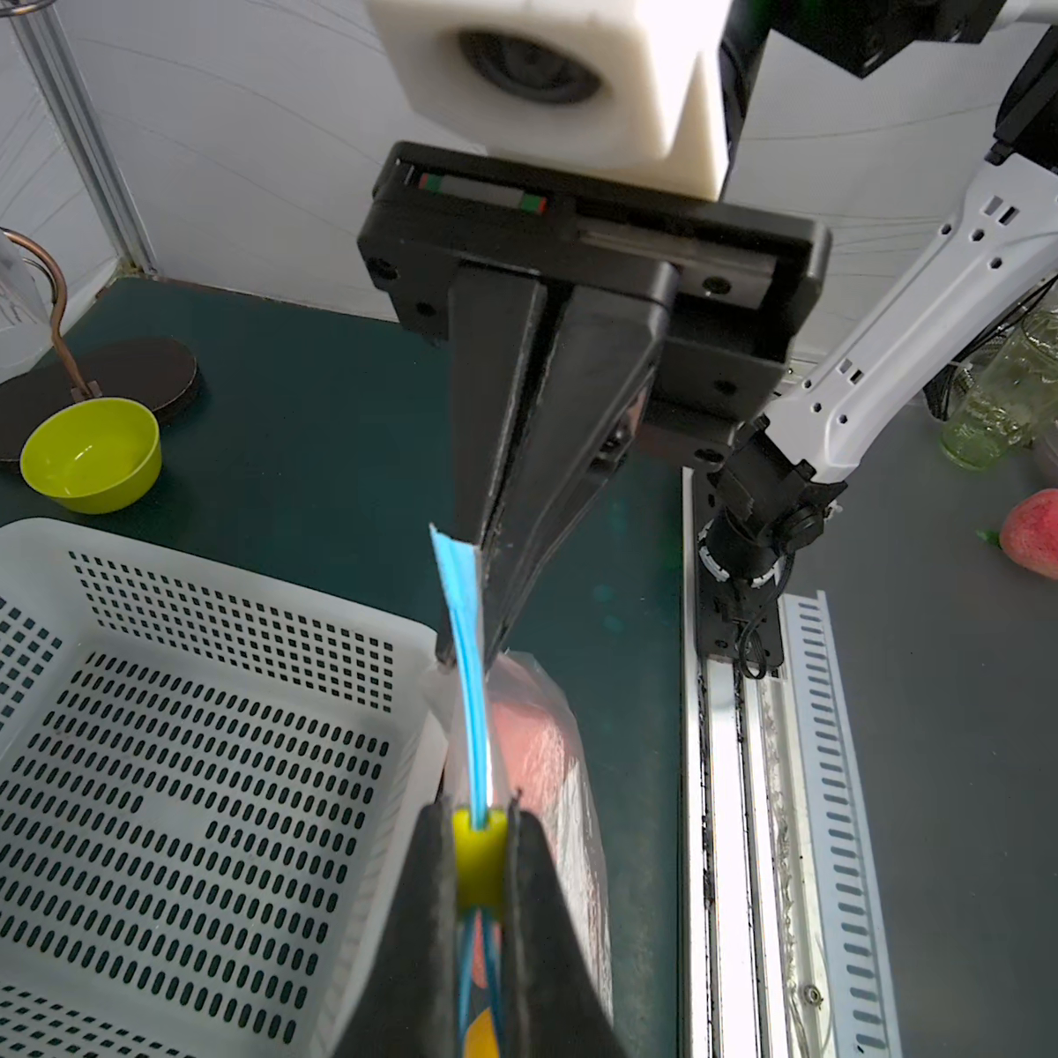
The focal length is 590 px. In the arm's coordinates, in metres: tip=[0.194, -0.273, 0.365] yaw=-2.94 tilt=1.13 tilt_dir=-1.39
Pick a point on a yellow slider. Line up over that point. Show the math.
Yellow slider: at (476, 862)
Going straight down, the gripper lands at: (467, 961)
Error right in the image ≈ -0.003 m
Error up in the image ≈ -0.003 m
Image right, in the arm's axes = (cos(yaw), sin(yaw)) = (cos(-2.94), sin(-2.94)) = (-0.980, -0.200)
Image up, in the arm's axes = (-sin(yaw), cos(yaw)) = (0.200, -0.980)
Move = error right × image right + error up × image up = -0.003 × (-0.980, -0.200) + (-0.003) × (0.200, -0.980) = (0.002, 0.004) m
Goal = tip + move = (0.194, -0.273) + (0.002, 0.004) = (0.196, -0.269) m
Distance to move = √(0.002² + 0.004²) = 0.004 m
Already lined up (within 0.02 m)? 0.004 < 0.02, so yes
